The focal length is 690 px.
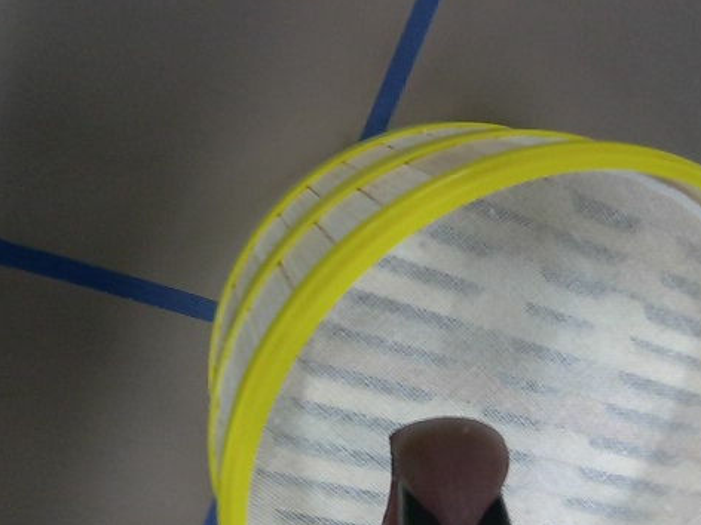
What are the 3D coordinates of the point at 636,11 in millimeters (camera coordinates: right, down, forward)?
(135, -119, 316)

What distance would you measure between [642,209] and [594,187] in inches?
0.90

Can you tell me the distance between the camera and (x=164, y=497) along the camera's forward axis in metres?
0.327

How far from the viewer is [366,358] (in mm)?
231

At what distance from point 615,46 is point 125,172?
0.750 ft

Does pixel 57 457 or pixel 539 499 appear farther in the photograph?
pixel 57 457

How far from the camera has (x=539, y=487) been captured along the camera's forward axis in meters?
0.266

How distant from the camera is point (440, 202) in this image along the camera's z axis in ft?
0.608

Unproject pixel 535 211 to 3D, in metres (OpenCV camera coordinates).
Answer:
(0.063, -0.017, 0.230)

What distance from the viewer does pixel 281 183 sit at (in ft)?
0.986

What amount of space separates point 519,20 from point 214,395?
0.682 ft

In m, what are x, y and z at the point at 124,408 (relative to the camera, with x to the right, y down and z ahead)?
(-0.100, 0.065, 0.311)

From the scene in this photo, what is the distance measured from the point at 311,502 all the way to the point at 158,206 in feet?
0.445

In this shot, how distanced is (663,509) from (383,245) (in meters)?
0.191

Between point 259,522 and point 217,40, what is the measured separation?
184 millimetres

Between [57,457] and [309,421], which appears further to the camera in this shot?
[57,457]

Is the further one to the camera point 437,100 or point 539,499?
point 437,100

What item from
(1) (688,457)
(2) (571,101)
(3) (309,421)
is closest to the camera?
(3) (309,421)

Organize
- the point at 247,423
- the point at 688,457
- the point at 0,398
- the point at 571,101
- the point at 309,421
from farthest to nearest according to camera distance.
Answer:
the point at 571,101 > the point at 0,398 > the point at 688,457 > the point at 309,421 > the point at 247,423

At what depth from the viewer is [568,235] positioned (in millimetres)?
237

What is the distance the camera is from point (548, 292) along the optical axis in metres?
0.244

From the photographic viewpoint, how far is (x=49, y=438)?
30.7 cm

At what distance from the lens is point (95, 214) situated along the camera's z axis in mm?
287
